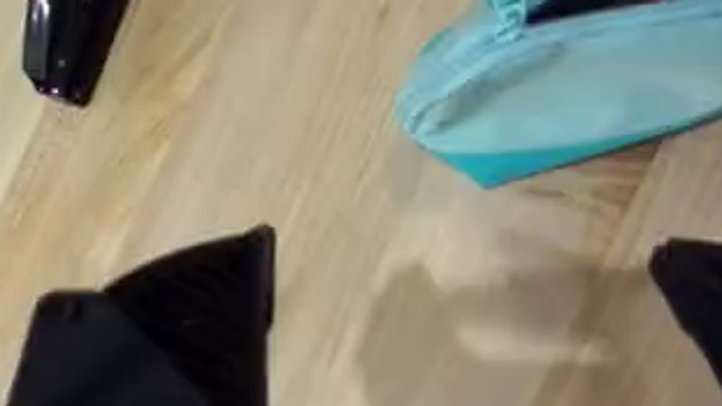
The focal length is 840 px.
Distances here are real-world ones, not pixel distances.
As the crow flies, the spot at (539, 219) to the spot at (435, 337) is 0.073 meters.
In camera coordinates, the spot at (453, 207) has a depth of 0.409 meters.
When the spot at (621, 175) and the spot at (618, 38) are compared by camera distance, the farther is the spot at (621, 175).
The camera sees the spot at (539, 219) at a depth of 0.396 meters.
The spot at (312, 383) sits 0.416 meters from the camera.
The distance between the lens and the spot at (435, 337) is 0.402 meters.
